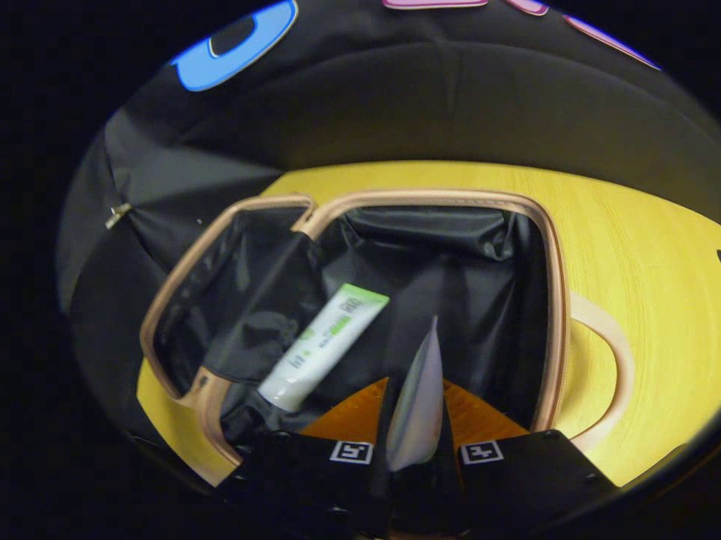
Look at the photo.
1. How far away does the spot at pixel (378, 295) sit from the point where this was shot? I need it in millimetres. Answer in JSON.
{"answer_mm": 221}
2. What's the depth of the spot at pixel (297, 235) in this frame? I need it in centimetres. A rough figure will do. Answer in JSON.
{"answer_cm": 23}
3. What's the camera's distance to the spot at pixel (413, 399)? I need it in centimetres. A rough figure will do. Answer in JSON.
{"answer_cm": 10}
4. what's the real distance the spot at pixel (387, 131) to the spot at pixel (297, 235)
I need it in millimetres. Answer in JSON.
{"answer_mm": 254}
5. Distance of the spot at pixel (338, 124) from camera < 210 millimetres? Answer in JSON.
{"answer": false}
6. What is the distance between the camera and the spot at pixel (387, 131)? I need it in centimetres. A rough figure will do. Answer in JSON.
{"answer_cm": 33}
